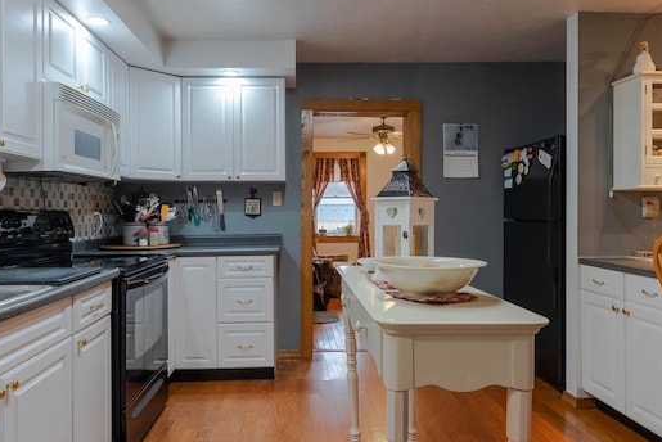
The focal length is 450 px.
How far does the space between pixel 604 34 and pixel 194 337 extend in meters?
3.24

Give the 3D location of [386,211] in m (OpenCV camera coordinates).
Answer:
(0.24, -0.04, 1.99)

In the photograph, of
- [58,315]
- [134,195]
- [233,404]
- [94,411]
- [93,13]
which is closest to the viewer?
[58,315]

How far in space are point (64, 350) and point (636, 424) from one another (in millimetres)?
2713

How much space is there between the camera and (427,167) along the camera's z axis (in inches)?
143

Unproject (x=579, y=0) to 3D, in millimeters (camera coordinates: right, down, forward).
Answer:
(1425, -1270, 2590)

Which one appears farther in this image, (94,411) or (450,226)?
(450,226)

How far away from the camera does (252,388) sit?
9.60 ft

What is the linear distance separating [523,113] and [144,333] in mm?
3210

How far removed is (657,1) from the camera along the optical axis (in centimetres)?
262

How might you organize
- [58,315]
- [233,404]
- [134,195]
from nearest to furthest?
[58,315]
[233,404]
[134,195]

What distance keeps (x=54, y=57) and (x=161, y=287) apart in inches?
51.8

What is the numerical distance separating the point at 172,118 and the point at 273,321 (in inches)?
63.6

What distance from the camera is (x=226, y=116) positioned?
325 cm

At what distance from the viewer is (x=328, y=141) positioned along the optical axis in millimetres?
6941

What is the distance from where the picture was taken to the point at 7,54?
1.67m

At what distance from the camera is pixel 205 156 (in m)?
3.25

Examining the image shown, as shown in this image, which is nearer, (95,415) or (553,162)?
(95,415)

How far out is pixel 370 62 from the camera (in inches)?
141

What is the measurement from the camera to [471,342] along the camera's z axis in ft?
4.11

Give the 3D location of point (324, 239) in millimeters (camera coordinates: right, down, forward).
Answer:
(-105, 287, 6933)

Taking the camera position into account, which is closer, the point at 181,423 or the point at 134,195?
the point at 181,423

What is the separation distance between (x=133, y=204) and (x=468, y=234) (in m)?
2.65
